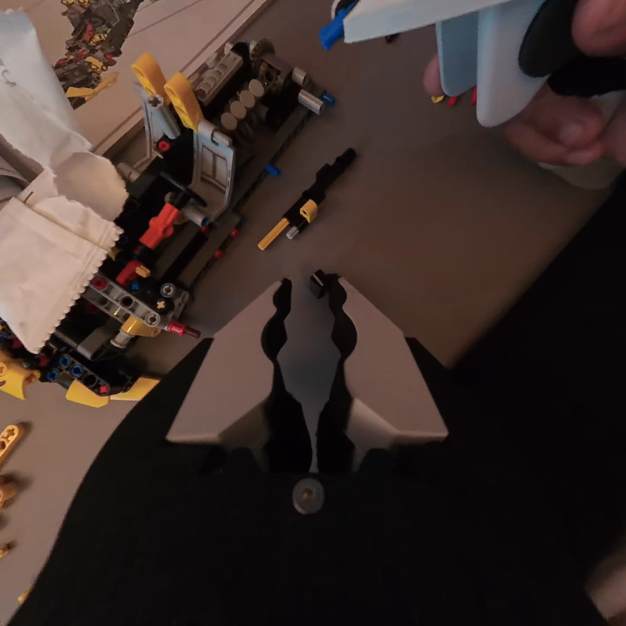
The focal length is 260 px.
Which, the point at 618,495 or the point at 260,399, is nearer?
the point at 260,399

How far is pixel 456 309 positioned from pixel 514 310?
0.031 m

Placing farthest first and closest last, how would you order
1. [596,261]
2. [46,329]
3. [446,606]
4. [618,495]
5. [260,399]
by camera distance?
[596,261]
[618,495]
[46,329]
[260,399]
[446,606]

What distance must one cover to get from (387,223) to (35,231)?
17.9cm

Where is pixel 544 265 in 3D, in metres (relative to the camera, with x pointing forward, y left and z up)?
(0.167, -0.147, 0.030)

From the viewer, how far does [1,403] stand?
14.6 cm

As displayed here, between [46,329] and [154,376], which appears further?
[154,376]

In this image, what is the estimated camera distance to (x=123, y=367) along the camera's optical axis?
140mm

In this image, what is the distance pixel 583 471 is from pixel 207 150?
0.247 metres

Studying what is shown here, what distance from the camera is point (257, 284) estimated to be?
160 mm

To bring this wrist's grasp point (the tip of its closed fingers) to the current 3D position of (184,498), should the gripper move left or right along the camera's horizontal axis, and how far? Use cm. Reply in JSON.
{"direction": "left", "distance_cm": 2.4}

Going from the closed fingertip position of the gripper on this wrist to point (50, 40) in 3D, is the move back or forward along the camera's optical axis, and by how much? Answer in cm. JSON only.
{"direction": "forward", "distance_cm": 2.4}

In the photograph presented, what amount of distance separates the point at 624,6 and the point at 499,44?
27 millimetres

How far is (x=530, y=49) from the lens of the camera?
0.083 m

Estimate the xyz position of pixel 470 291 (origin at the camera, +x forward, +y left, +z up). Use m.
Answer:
(0.163, -0.098, 0.013)

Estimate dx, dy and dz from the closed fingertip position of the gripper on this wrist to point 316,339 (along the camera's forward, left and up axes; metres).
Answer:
(0.003, -0.002, -0.030)

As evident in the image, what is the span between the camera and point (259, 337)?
0.095 meters

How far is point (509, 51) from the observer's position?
0.277 feet

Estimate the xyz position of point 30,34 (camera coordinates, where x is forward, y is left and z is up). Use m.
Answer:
(0.093, 0.100, 0.098)

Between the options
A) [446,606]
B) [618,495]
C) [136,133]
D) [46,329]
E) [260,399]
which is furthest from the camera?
[136,133]

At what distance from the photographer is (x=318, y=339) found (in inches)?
6.14

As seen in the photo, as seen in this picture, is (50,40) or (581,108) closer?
(581,108)

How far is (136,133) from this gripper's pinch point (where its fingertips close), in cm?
15.6

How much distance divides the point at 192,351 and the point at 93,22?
25.7cm

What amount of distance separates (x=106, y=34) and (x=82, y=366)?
226 millimetres

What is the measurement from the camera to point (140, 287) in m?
0.131

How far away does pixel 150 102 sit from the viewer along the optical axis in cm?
11.2
